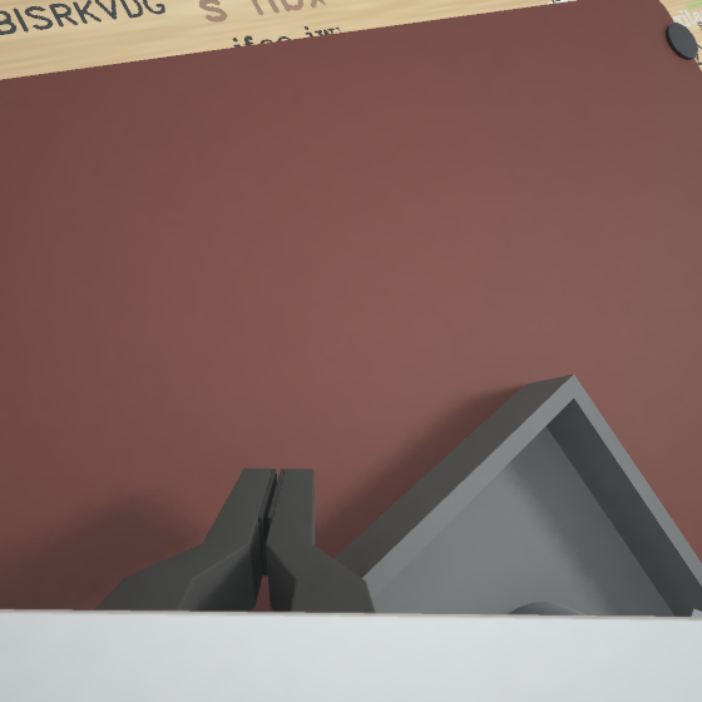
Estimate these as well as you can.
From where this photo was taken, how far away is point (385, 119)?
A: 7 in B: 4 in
A
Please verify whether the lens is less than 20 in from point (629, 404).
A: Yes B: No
A
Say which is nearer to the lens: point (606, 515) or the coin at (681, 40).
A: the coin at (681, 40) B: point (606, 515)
B
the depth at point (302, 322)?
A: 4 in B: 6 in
B
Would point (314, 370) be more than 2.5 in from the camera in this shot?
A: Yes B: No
A
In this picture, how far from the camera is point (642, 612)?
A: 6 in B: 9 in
A
